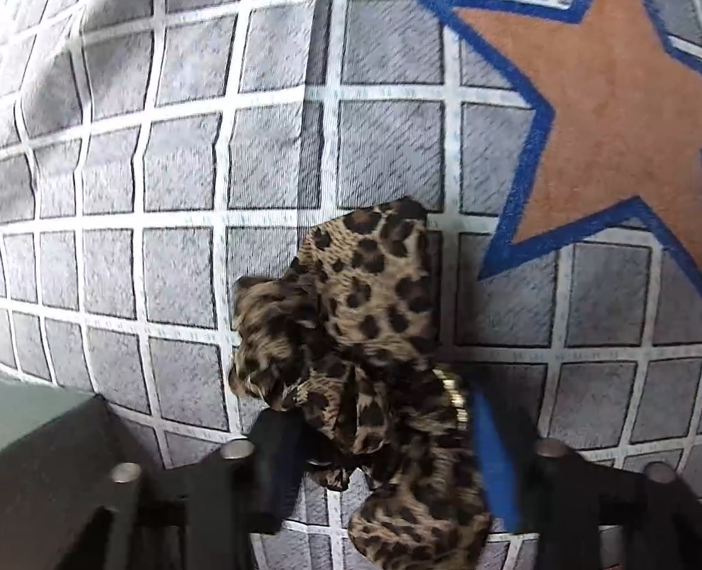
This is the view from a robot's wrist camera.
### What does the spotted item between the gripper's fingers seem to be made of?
It seems to be made of soft, thin fabric.

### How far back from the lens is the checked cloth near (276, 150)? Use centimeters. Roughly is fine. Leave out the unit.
11

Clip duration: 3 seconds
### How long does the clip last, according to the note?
3 seconds

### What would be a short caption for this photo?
Gripper reaching for animal-print fabric

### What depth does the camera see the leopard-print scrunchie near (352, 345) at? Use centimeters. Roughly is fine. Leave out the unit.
10

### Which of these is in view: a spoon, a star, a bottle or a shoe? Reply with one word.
Star

